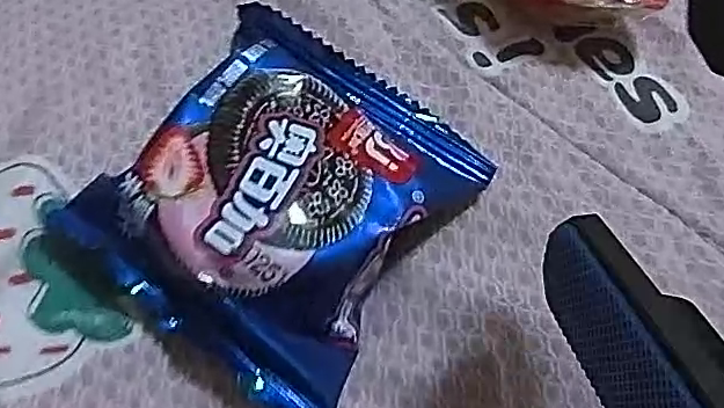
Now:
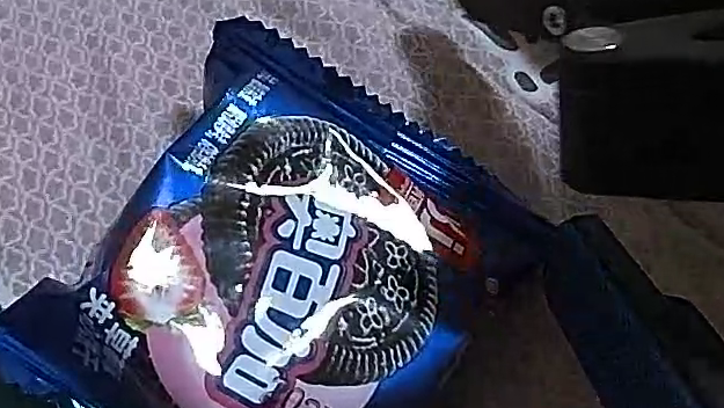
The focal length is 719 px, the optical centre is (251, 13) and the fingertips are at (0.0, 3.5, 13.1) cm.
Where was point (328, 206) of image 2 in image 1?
[299, 130]
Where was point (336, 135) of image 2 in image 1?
[312, 83]
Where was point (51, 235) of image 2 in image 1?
[108, 156]
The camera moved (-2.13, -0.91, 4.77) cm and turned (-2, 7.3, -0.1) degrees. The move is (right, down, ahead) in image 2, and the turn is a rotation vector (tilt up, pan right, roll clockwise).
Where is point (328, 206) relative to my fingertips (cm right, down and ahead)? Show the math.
In image 1: (299, 130)
Lens distortion: small
Without the rotation = (299, 130) rotated by (2, -7.3, 0.1) degrees = (207, 104)
Parallax in x = 207 − 328 = -121 px
Pixels from centre = 207 − 251 = -44 px
Depth = (focal length × move right − pixels from centre × move ahead) / parallax = (719 × (-2.13) − (-44) × 4.77) / (-121) = (-1531.47 − (-209.88)) / (-121) = -1321.59 / (-121) = 10.9 cm
Right of the camera = (x − centre x) × depth / focal length = (328 − 251) × 10.9 / 719 = 1.2 cm
Down from the camera = (y − centre y) × depth / focal length = (206 − 13) × 10.9 / 719 = 2.9 cm
From the fingertips = (right, down, depth) − fingertips = (1.2, 2.9, 10.9) − (0.0, 3.5, 13.1) = (1.2, -0.6, -2.2) cm
Between the fingers? maybe
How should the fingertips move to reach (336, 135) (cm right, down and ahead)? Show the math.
In image 1: (312, 83)
Lens distortion: small
Without the rotation = (312, 83) rotated by (2, -7.3, 0.1) degrees = (220, 58)
Parallax in x = 220 − 336 = -116 px
Pixels from centre = 220 − 251 = -31 px
Depth = (focal length × move right − pixels from centre × move ahead) / parallax = (719 × (-2.13) − (-31) × 4.77) / (-116) = (-1531.47 − (-147.87)) / (-116) = -1383.6 / (-116) = 11.9 cm
Right of the camera = (x − centre x) × depth / focal length = (336 − 251) × 11.9 / 719 = 1.4 cm
Down from the camera = (y − centre y) × depth / focal length = (135 − 13) × 11.9 / 719 = 2.0 cm
From the fingertips = (right, down, depth) − fingertips = (1.4, 2.0, 11.9) − (0.0, 3.5, 13.1) = (1.4, -1.5, -1.2) cm
Between the fingers? maybe
